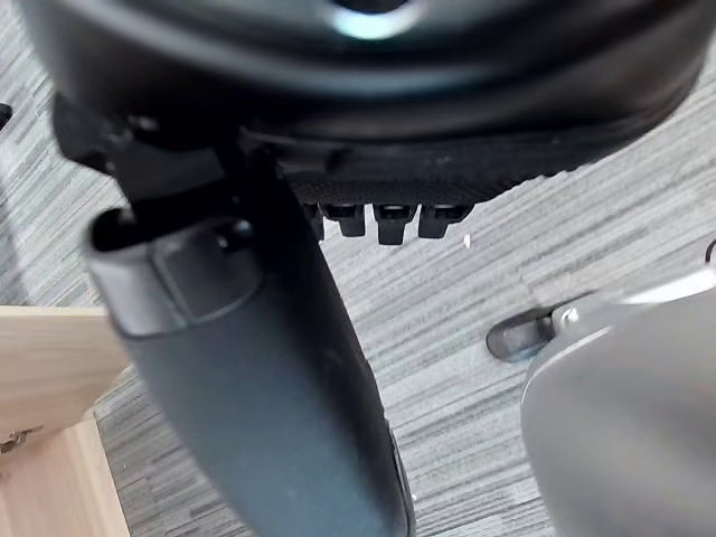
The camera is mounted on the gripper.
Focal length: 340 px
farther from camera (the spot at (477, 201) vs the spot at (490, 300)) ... the spot at (490, 300)
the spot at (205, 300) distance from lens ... 1.8 in
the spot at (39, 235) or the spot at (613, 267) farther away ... the spot at (39, 235)
